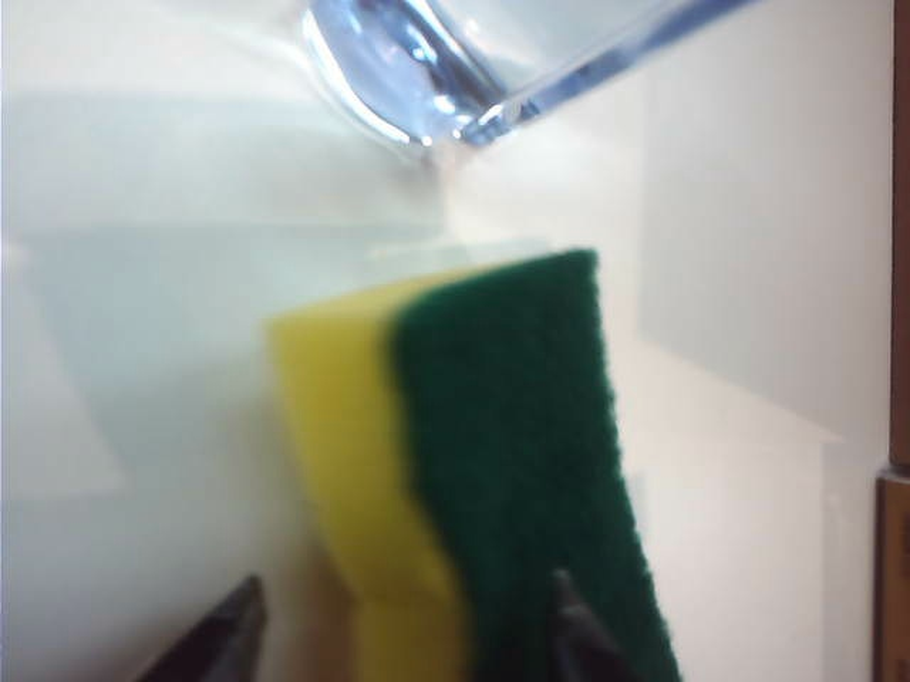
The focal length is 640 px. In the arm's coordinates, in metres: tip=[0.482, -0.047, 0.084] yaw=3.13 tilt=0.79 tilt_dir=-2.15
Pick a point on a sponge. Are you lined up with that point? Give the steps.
Sponge: at (471, 471)
Going straight down, the gripper lands at: (325, 552)
Error right in the picture ≈ 0.023 m
Error up in the picture ≈ 0.017 m
Picture right, in the arm's axes = (cos(yaw), sin(yaw)) = (cos(3.13), sin(3.13)) = (-1.000, 0.012)
Picture up, in the arm's axes = (-sin(yaw), cos(yaw)) = (-0.012, -1.000)
Move = error right × picture right + error up × picture up = 0.023 × (-1.000, 0.012) + 0.017 × (-0.012, -1.000) = (-0.023, -0.017) m
New position = tip + move = (0.482, -0.047) + (-0.023, -0.017) = (0.459, -0.064) m
Length of the move = √((-0.023)² + (-0.017)²) = 0.029 m
Lined up (within 0.02 m)? 0.029 ≥ 0.02, so no
